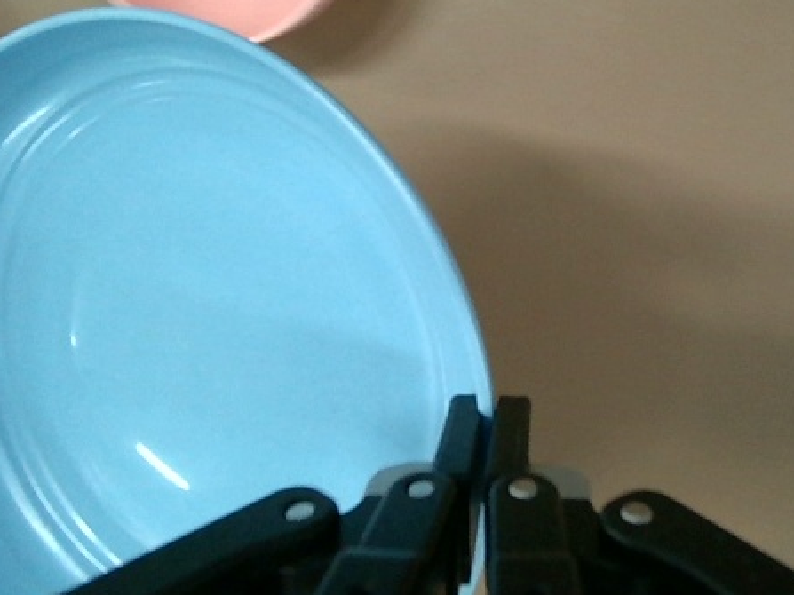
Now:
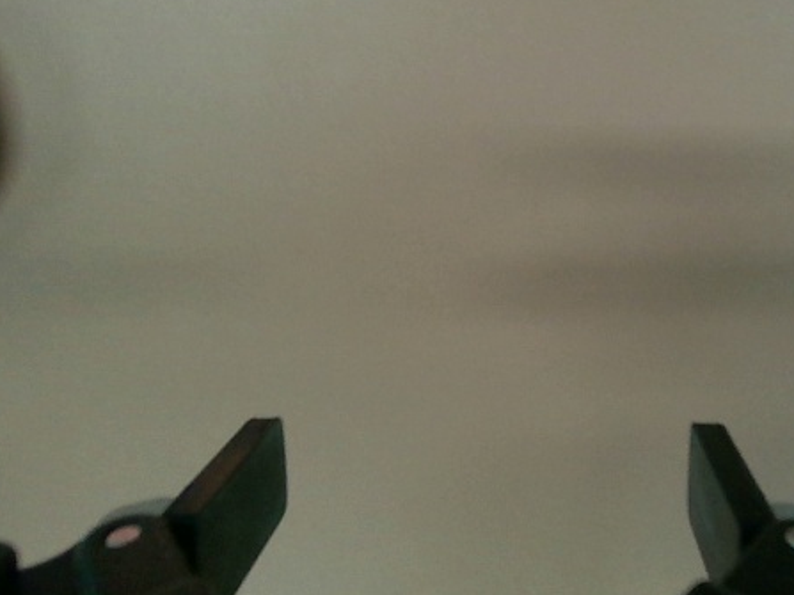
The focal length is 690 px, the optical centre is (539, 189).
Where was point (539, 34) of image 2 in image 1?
[610, 174]
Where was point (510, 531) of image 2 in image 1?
out of view
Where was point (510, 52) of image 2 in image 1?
[572, 189]
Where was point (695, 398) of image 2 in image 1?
out of view
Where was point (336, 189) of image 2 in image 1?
hidden
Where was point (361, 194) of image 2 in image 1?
hidden
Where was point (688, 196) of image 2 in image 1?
[768, 402]
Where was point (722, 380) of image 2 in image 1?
out of view
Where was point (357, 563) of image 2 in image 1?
out of view
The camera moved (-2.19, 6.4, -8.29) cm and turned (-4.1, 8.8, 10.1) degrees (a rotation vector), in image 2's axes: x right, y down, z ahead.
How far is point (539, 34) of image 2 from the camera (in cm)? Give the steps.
In image 1: (610, 174)
Lens distortion: small
Without the rotation = (610, 174) rotated by (4.1, -8.8, -10.1) degrees = (496, 122)
Parallax in y = 122 - 34 = 88 px
Pixels from centre = 122 - 189 = -67 px
Depth = (focal length * move down - pixels from centre * move ahead) / parallax = (690 * 6.4 - (-67) * (-8.29)) / 88 = (4416 - 555.43) / 88 = 3860.57 / 88 = 43.9 cm
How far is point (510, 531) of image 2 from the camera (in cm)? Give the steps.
In image 1: out of view, so can't triangulate
Depth by eye ~ 52.3 cm
